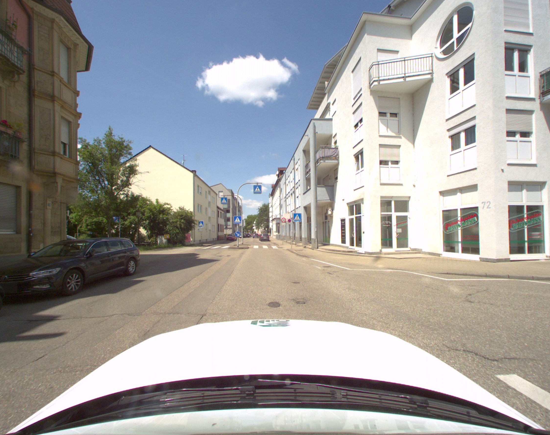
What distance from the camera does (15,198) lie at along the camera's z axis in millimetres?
8800

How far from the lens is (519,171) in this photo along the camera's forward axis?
1048cm

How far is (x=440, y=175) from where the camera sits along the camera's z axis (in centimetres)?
1276

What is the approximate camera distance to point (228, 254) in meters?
17.8

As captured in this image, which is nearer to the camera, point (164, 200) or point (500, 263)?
point (500, 263)

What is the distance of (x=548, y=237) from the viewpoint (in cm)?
1058

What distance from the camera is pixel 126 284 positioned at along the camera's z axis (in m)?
7.31

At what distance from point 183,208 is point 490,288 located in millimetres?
30236

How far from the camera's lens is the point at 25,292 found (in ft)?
17.5

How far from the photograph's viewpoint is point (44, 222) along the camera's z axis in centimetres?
975

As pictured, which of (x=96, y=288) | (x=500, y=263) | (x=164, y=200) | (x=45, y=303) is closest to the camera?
(x=45, y=303)

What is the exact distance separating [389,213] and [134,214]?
2653cm

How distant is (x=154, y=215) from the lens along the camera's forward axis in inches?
1084

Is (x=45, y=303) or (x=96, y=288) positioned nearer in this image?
(x=45, y=303)

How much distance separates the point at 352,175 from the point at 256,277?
1100cm

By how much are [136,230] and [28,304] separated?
25.2m

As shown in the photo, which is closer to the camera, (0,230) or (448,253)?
(0,230)

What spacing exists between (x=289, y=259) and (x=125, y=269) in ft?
27.7

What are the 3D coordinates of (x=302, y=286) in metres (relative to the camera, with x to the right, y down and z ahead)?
(0.77, 1.93, 6.72)

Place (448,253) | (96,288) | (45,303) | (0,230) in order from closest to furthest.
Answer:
(45,303) < (96,288) < (0,230) < (448,253)

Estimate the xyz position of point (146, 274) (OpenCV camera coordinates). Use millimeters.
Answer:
(-5154, 2251, 9256)

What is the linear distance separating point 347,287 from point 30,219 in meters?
12.1

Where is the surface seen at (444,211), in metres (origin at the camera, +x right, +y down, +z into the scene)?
(10.56, -0.30, 15.33)
